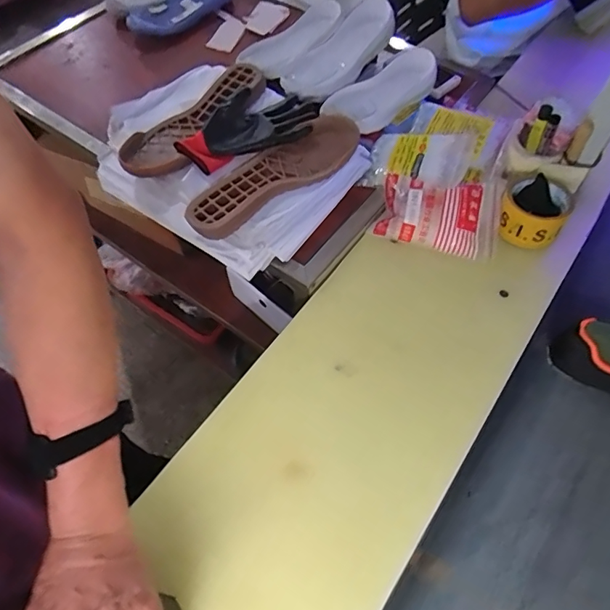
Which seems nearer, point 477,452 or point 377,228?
point 477,452

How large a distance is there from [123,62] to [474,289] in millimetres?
844

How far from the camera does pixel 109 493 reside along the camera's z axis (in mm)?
385

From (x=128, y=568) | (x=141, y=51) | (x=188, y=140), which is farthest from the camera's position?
(x=141, y=51)

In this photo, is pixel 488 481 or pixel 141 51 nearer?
pixel 488 481

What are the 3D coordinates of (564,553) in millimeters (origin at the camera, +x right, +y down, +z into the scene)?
(290, 278, 534)

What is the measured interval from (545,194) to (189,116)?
55.0 centimetres

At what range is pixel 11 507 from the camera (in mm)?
387

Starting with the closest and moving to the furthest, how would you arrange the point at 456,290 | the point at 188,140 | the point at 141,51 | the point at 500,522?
the point at 500,522 → the point at 456,290 → the point at 188,140 → the point at 141,51

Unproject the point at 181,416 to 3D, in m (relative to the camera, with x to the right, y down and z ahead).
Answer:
(-0.330, 0.299, 1.282)

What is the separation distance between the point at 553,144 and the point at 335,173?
0.329 meters

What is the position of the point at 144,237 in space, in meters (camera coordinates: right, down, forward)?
(-0.348, -0.148, 1.039)

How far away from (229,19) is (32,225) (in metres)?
0.845

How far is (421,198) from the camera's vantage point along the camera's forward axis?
0.656 metres

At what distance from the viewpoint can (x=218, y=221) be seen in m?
0.631

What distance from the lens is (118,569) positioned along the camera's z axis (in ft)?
1.257

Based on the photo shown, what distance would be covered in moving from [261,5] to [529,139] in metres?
0.652

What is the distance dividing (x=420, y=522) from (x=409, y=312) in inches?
9.38

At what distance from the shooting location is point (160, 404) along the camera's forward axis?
1.292 metres

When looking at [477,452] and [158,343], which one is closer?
[477,452]

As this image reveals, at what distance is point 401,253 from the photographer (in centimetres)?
65.8

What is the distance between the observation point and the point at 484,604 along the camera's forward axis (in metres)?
0.512

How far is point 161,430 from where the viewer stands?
1.275m
